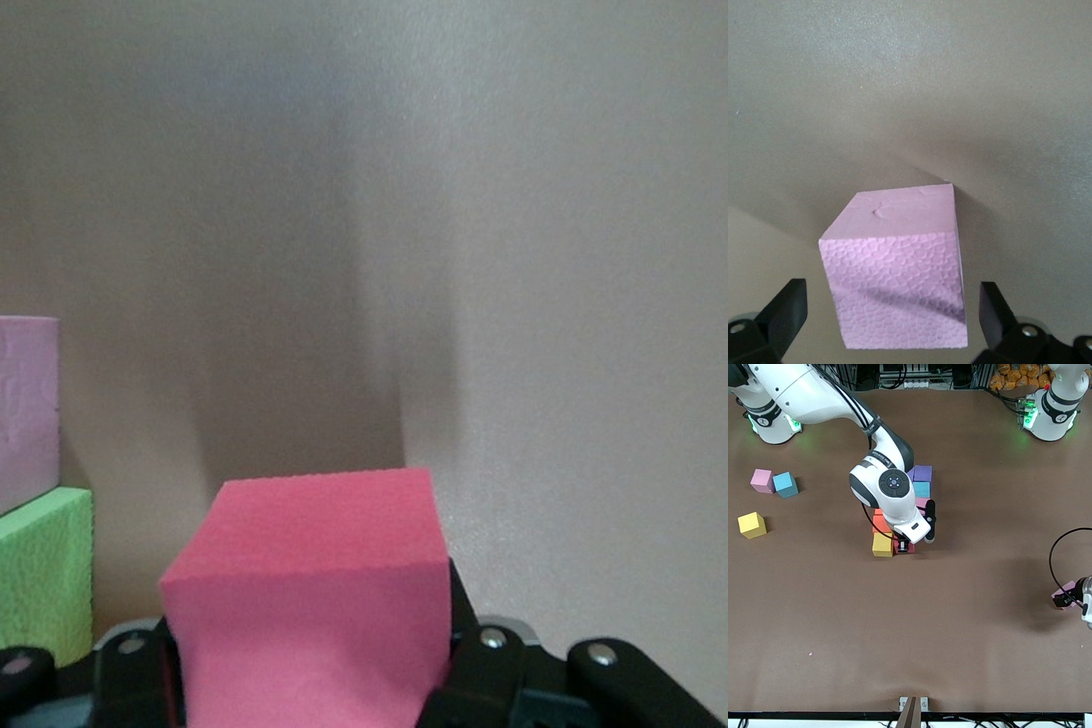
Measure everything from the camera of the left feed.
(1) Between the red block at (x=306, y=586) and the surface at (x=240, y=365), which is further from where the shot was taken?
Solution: surface at (x=240, y=365)
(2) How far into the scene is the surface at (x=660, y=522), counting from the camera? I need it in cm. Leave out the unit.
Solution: 20.8
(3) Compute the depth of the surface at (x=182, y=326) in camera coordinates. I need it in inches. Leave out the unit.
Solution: 8.0
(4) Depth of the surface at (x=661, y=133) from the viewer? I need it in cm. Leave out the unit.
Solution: 19.8
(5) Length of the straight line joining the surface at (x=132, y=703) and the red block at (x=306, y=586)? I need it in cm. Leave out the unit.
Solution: 3.4
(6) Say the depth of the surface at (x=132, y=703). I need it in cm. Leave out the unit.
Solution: 8.9
